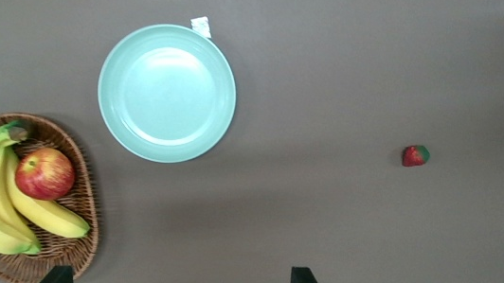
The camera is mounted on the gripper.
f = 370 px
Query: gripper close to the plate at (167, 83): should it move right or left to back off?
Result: right
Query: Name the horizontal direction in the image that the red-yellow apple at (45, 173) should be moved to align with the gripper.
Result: right
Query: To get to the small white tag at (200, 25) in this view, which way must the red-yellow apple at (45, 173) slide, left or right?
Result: right
